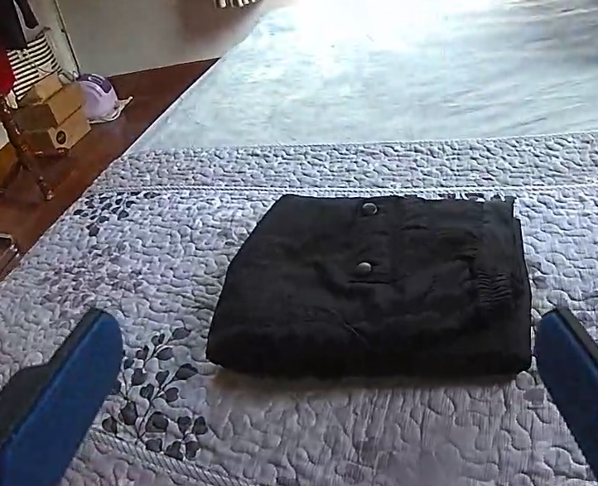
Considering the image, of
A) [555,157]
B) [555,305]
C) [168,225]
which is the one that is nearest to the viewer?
[555,305]

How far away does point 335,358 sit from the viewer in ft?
1.620

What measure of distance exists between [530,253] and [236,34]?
6.968 feet

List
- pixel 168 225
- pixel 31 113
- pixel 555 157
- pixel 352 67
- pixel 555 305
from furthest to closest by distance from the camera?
pixel 31 113 → pixel 352 67 → pixel 168 225 → pixel 555 157 → pixel 555 305

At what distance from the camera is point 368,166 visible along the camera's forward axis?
2.724ft

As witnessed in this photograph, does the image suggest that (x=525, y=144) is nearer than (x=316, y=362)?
No

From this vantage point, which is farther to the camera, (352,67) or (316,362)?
(352,67)

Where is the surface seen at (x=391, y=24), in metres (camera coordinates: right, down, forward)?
(0.265, -0.627, 1.348)

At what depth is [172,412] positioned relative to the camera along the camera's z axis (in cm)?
51.0

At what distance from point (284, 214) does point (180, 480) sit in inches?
13.41

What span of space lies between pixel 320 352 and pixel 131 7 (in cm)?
248.0

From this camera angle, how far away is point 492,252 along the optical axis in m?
0.508

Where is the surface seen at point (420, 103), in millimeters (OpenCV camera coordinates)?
(244, -277, 973)

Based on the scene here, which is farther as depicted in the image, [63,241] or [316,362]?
[63,241]

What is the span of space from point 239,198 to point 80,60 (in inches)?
95.24

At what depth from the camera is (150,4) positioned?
2339 mm

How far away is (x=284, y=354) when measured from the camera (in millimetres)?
505

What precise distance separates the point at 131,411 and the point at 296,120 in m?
0.700

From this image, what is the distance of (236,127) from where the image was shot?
1.059 m

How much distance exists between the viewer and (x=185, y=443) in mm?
482

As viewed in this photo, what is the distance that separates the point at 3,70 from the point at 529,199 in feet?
7.156

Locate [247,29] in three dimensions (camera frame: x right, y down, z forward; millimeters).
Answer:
(-262, -1027, 2296)

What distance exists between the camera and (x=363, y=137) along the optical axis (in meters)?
0.920
